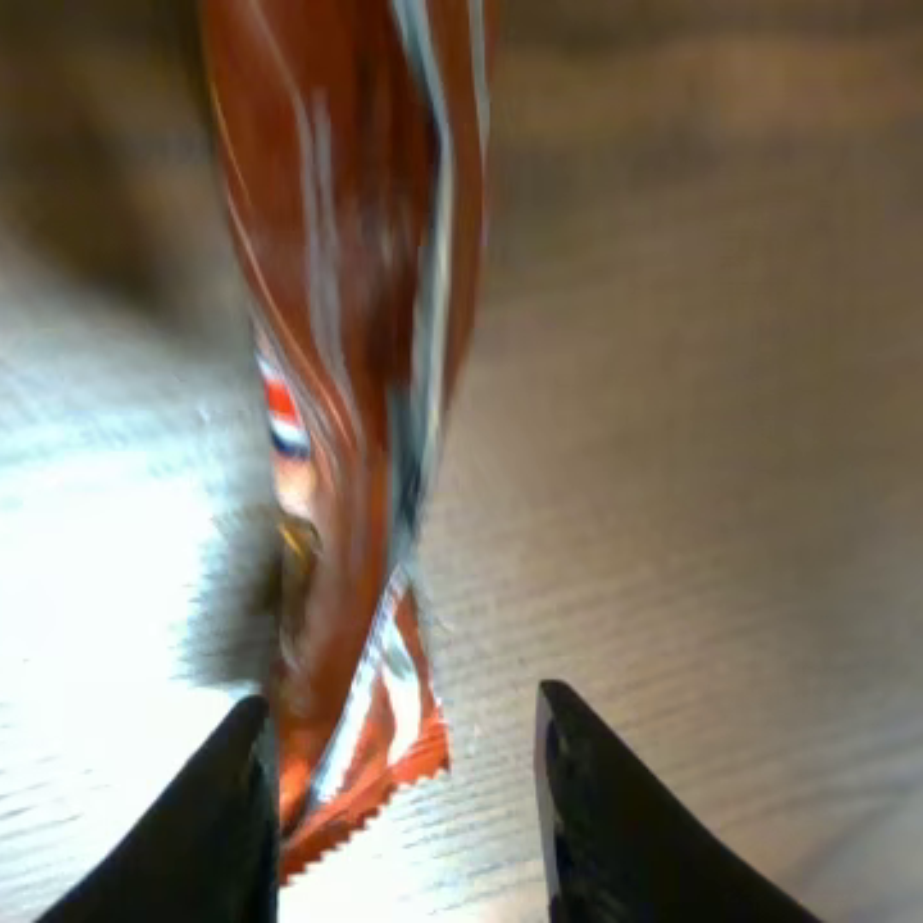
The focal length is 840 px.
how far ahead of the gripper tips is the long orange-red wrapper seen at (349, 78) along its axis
roughly 1.8 in
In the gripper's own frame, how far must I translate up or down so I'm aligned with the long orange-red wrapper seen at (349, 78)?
2.8 in up
